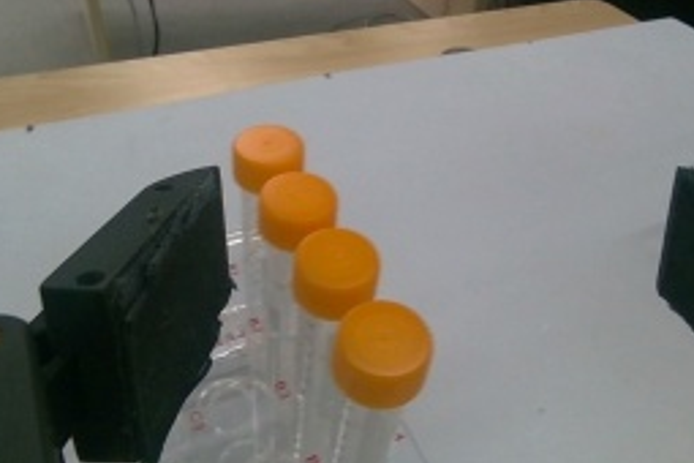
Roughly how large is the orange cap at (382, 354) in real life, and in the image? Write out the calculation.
Actual size ≈ 2.2 cm
Edge pixels: (382, 300), (382, 407)
Apparent size = 407 − 300 = 107 px
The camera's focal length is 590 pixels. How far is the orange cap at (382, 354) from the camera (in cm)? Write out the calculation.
Distance = focal length × actual size / apparent size = 590 × 2.2 / 107 = 12.1 cm
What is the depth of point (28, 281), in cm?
27.0
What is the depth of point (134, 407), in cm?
6.6
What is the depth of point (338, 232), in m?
0.146
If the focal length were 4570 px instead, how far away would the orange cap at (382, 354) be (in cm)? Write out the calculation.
Distance = focal length × actual size / apparent size = 4570 × 2.2 / 107 = 94.0 cm
